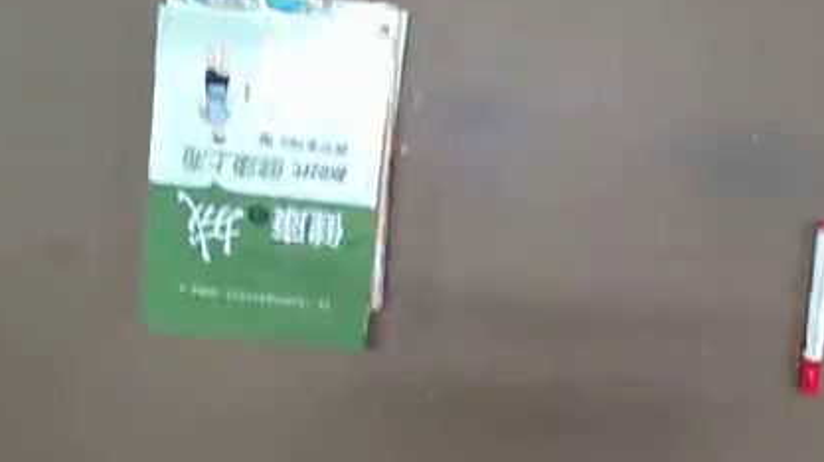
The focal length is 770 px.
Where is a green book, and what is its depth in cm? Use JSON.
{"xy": [273, 81], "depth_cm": 57.2}
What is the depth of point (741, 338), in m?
0.63
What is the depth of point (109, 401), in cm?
63.6
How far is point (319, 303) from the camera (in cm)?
59.7
